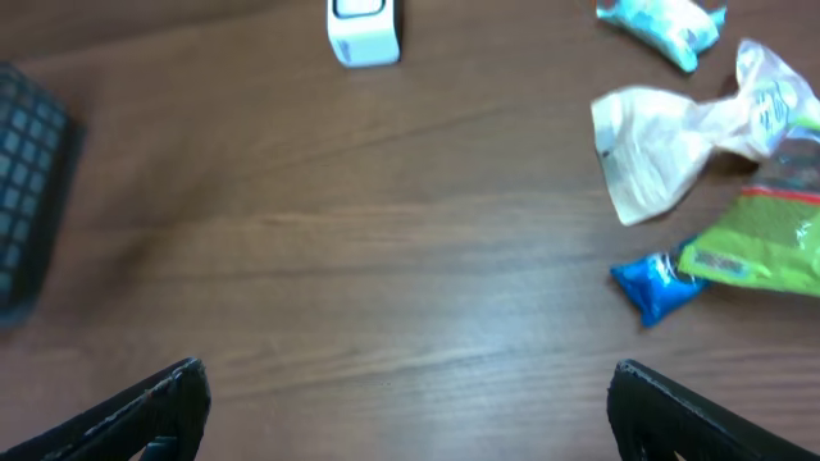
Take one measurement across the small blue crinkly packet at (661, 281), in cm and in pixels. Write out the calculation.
Physical size ~ 4.9 cm
Edges: (646, 257), (677, 307)
Size in pixels = sqrt((677 - 646)**2 + (307 - 257)**2) = 59 px
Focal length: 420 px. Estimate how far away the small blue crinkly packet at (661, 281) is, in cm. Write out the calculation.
Depth = focal length * physical size / size in pixels = 420 * 4.9 / 59 = 34.9 cm
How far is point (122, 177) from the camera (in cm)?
61.7
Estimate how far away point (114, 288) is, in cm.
54.6
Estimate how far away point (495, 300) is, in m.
0.419
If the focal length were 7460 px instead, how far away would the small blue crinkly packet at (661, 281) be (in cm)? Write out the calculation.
Depth = focal length * physical size / size in pixels = 7460 * 4.9 / 59 = 619.6 cm
